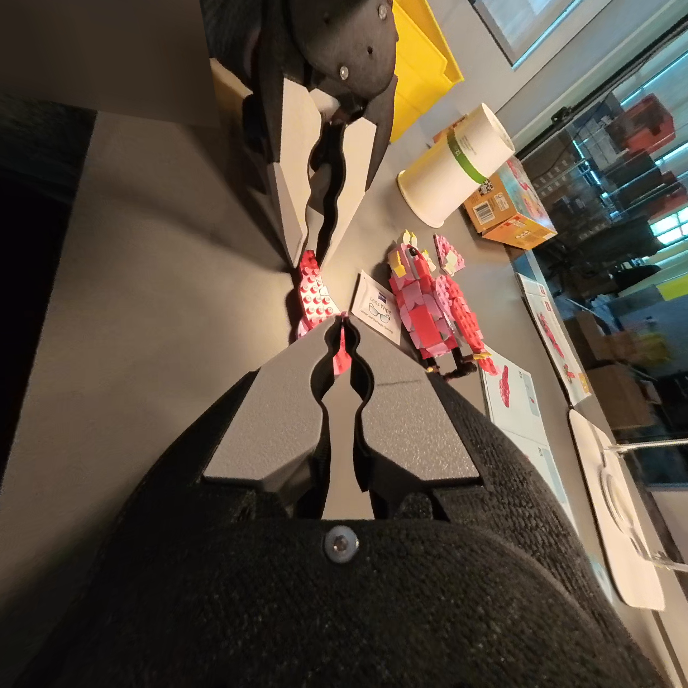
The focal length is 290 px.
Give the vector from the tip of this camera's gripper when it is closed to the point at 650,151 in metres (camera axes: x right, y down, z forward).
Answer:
(3.171, -1.978, 2.832)

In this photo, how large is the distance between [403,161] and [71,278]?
1.356 feet

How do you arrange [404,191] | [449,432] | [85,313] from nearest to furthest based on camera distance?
[449,432] < [85,313] < [404,191]

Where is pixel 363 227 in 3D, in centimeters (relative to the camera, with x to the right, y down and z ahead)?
(1.9, -11.5, 28.5)

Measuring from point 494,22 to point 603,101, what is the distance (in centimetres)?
131.9

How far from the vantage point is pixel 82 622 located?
4.5 centimetres

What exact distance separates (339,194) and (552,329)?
0.509 metres

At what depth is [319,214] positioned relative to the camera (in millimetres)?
250

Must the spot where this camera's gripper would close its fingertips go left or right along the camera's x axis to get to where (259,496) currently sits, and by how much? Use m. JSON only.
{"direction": "left", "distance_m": 0.018}

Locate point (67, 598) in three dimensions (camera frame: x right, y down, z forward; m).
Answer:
(-0.092, 0.085, 0.096)

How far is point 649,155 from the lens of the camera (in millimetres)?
3123

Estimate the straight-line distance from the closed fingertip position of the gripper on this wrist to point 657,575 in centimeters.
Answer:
61.4

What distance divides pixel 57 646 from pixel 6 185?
0.753ft

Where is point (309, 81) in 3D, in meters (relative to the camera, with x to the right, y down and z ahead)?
(-0.020, -0.151, 0.166)

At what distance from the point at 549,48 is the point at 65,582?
4.000 metres

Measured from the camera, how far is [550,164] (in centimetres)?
299.6

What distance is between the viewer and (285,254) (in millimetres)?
210

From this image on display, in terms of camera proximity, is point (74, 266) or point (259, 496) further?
point (74, 266)

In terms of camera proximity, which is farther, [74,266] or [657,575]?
[657,575]

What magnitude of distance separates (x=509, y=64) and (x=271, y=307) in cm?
372.0

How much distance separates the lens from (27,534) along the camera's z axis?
0.096 metres

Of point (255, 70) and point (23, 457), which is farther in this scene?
point (255, 70)

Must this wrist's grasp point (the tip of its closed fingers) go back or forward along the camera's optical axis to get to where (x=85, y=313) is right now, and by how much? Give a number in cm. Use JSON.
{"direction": "back", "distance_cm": 2.6}

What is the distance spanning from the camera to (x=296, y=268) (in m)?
0.212

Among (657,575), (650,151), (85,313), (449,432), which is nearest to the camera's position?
(449,432)

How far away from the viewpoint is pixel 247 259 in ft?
0.620

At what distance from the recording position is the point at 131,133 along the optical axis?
172 millimetres
